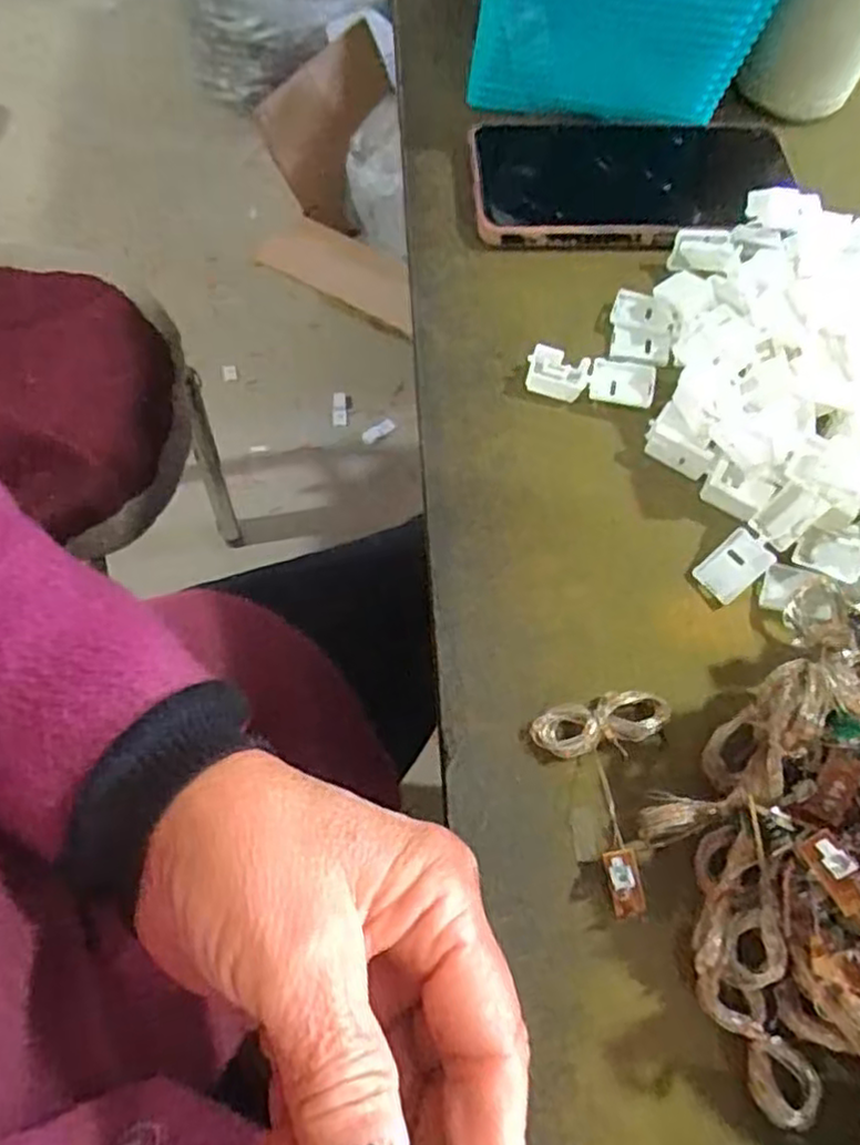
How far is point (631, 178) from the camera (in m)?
0.385
